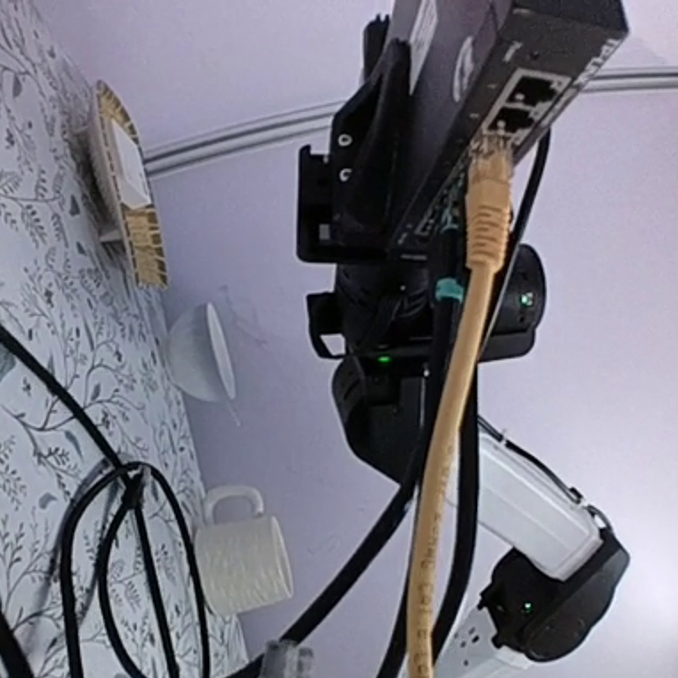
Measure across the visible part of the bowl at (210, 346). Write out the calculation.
True span ≈ 10.6 cm
Edge pixels: (186, 312), (209, 401)
Span in the image = √((209 − 186)² + (401 − 312)²) = 92 px
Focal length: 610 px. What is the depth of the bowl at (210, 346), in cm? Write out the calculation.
Distance from the camera = focal length × true span / span in the image = 610 × 10.6 / 92 = 70.3 cm
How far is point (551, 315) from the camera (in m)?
0.78
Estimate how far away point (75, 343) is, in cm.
40.9
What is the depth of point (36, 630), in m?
0.26
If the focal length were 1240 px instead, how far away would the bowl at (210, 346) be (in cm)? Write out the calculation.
Distance from the camera = focal length × true span / span in the image = 1240 × 10.6 / 92 = 142.9 cm
